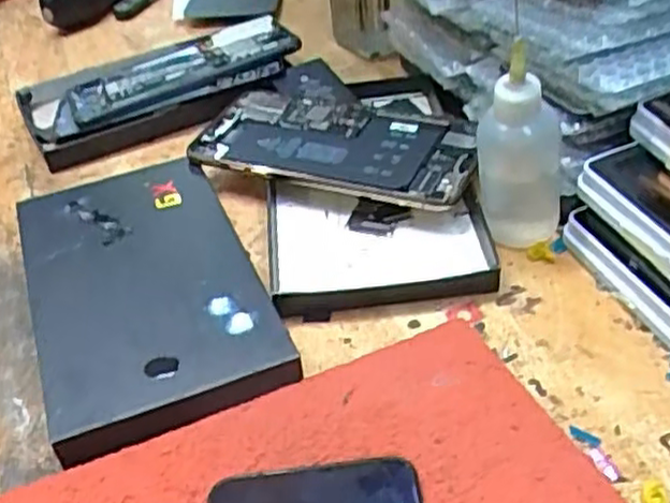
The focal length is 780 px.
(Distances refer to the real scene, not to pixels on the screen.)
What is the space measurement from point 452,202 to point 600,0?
10.8 centimetres

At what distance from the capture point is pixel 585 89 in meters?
0.328

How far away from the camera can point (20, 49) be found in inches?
24.44

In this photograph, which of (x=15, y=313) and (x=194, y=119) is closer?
(x=15, y=313)

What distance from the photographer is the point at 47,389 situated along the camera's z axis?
310 mm

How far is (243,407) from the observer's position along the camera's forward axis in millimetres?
307

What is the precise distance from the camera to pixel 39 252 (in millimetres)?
374

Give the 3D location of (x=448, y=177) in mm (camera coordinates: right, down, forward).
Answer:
(55, -36, 377)

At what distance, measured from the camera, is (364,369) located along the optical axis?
0.317 m

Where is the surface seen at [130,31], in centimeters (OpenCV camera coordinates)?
(-15.6, -16.8, 59.7)

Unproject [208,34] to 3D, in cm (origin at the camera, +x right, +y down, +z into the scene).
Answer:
(-8.5, -14.6, 52.8)

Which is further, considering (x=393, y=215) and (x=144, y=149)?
(x=144, y=149)

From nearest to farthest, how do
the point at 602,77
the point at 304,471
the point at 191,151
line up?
the point at 304,471 → the point at 602,77 → the point at 191,151

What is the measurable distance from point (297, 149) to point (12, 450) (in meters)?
0.202

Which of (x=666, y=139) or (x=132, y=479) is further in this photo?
(x=666, y=139)

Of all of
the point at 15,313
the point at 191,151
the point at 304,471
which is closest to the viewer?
the point at 304,471

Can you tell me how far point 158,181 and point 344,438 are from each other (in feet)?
0.617

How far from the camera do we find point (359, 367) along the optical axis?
1.046 feet

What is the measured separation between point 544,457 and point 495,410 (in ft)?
0.087

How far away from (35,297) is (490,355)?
0.665 feet

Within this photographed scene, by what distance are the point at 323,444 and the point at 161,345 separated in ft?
0.268

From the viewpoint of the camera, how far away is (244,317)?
1.082 feet

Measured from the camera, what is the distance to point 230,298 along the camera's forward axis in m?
0.340
